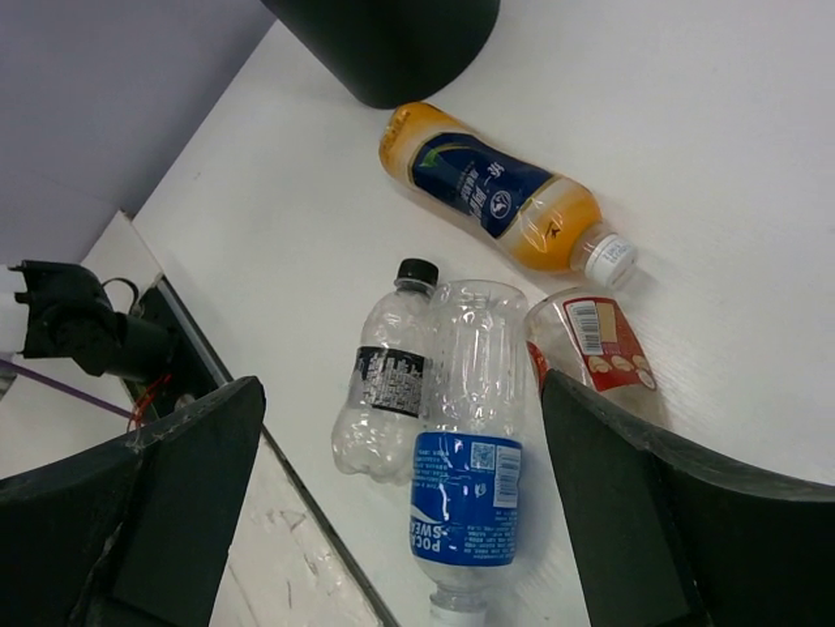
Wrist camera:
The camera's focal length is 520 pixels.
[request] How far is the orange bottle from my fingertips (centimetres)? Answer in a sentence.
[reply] The straight-line distance between the gripper tips and the orange bottle is 21.0 cm.
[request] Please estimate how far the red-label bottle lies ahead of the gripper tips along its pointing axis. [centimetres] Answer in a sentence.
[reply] The forward offset of the red-label bottle from the gripper's fingertips along the gripper's axis is 8.4 cm.
